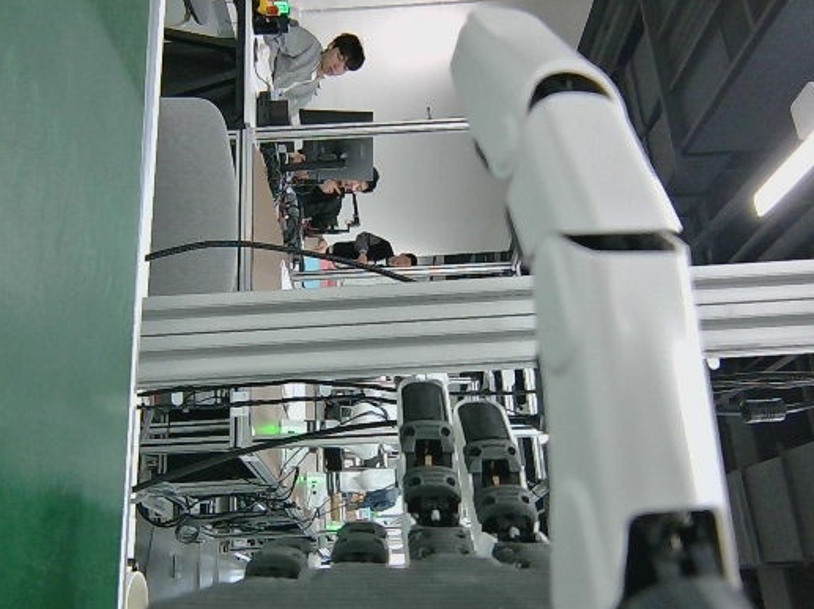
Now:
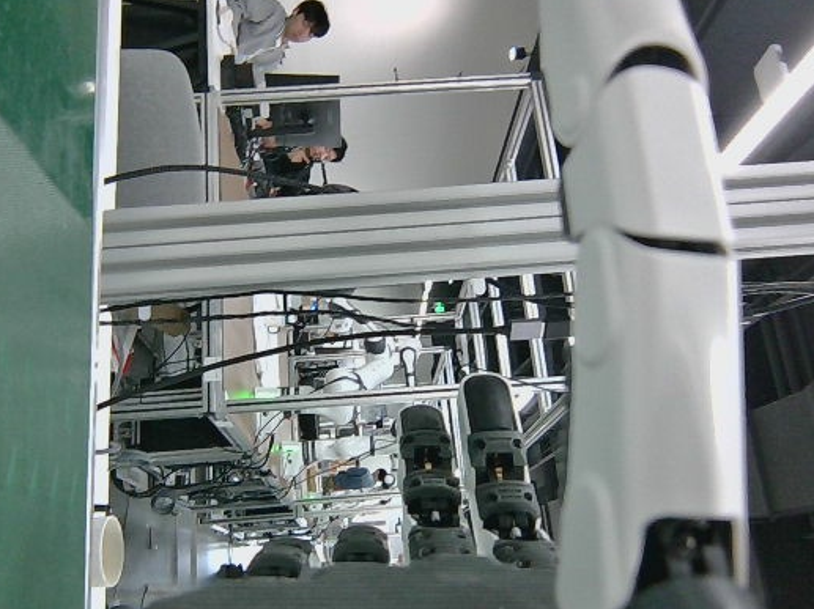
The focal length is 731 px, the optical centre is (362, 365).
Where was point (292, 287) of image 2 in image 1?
[319, 377]
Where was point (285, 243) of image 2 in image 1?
[314, 334]
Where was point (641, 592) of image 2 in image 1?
on the gripper
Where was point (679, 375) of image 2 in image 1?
moved
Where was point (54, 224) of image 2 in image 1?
[89, 350]
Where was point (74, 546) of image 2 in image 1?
out of view
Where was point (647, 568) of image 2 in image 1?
on the gripper
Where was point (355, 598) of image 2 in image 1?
on the gripper
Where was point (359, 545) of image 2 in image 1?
on the gripper
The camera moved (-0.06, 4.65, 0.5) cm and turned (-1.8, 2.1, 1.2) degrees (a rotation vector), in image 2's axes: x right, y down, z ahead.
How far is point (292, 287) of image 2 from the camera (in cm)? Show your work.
Same point in image 1: (319, 377)
Lens distortion: small
With the camera's turn undone = (319, 377) rotated by (1.8, -2.1, -1.2) degrees = (292, 355)
Disparity in y = 355 − 287 = 68 px
Pixels from centre = 355 − 365 = -10 px
Depth = (focal length × move down − pixels from centre × move ahead) / disparity = (731 × 4.65 − (-10) × 0.5) / 68 = (3399.15 − (-5)) / 68 = 3404.15 / 68 = 50.1 cm
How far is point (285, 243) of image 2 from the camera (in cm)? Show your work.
Same point in image 1: (314, 334)
Lens distortion: small
With the camera's turn undone = (314, 334) rotated by (1.8, -2.1, -1.2) degrees = (286, 312)
Disparity in y = 312 − 243 = 69 px
Pixels from centre = 312 − 365 = -53 px
Depth = (focal length × move down − pixels from centre × move ahead) / disparity = (731 × 4.65 − (-53) × 0.5) / 69 = (3399.15 − (-26.5)) / 69 = 3425.65 / 69 = 49.6 cm
